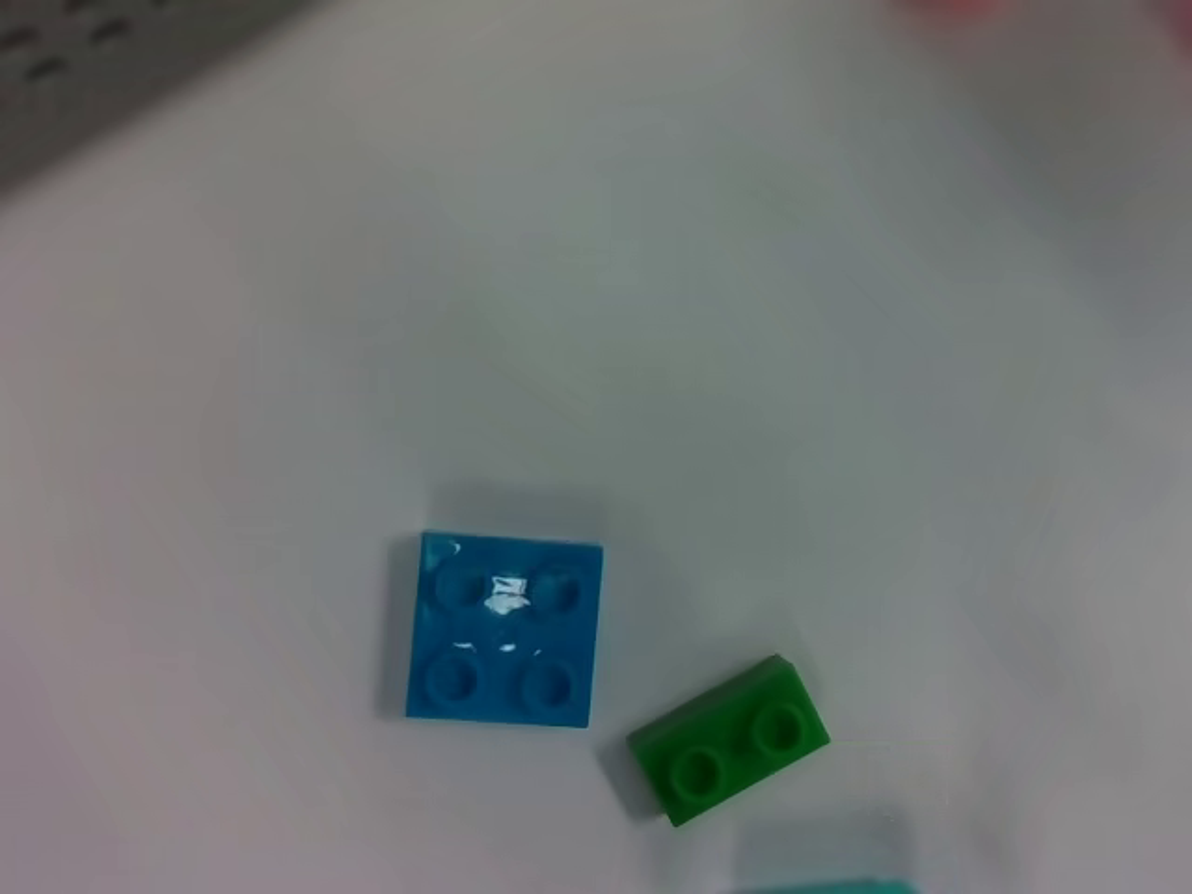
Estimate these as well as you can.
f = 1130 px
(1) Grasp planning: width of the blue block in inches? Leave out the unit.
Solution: 1.2
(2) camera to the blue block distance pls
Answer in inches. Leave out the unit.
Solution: 7.6
